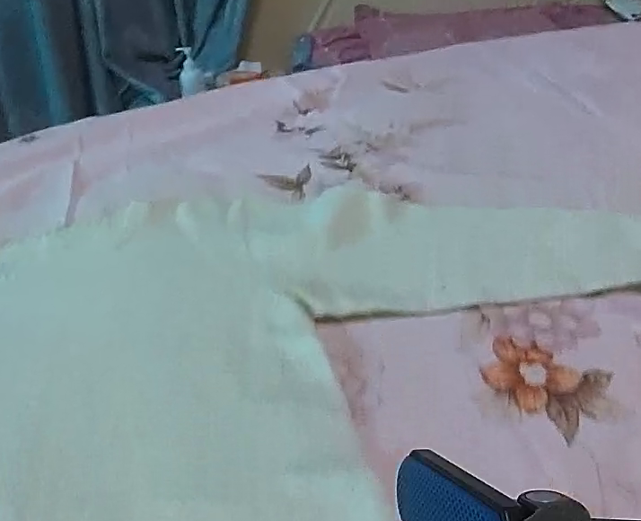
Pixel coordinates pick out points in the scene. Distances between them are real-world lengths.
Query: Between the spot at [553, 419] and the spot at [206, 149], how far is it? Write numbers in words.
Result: seventeen inches
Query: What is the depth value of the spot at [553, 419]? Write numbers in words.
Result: fourteen inches
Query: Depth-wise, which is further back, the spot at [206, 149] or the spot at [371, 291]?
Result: the spot at [206, 149]
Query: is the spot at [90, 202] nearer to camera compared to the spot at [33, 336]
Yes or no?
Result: no
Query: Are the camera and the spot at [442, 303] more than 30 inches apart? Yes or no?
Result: no
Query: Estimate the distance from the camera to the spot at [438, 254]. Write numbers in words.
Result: nineteen inches
